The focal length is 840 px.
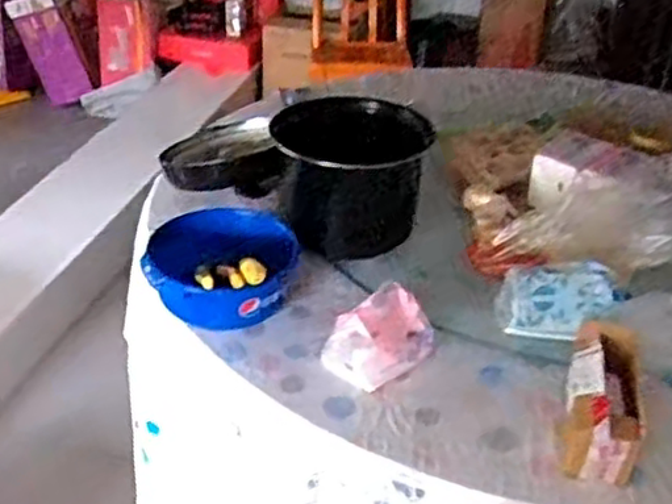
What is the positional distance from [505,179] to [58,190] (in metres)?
1.855

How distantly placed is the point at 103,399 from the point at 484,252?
37.58 inches

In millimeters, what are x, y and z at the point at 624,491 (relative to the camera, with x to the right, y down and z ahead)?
(306, 255, 906)

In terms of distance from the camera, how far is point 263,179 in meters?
1.323

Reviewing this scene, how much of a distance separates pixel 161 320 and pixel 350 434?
1.279ft

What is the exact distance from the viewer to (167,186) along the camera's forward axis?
1340 millimetres

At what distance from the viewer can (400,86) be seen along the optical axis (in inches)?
70.19

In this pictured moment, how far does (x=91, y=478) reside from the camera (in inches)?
63.73

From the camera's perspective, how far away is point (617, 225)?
1.124 metres

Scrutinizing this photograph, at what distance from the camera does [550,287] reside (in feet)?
3.464

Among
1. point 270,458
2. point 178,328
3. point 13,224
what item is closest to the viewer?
point 270,458

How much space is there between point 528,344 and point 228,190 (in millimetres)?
541

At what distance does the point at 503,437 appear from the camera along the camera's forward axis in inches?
37.28

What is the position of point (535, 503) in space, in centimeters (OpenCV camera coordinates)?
(20.7, 26.1, 87.5)

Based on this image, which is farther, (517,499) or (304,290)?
(304,290)

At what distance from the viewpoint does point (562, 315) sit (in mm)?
1048

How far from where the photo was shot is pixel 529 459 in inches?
36.29

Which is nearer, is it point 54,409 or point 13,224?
point 54,409

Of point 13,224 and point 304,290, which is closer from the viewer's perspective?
point 304,290

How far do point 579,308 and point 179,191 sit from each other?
64.1 centimetres

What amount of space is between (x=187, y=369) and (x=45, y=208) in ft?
5.582

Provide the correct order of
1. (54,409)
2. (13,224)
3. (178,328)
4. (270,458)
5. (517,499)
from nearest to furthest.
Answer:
(517,499) → (270,458) → (178,328) → (54,409) → (13,224)

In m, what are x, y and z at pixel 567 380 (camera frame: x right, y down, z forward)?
(0.263, 0.148, 0.972)
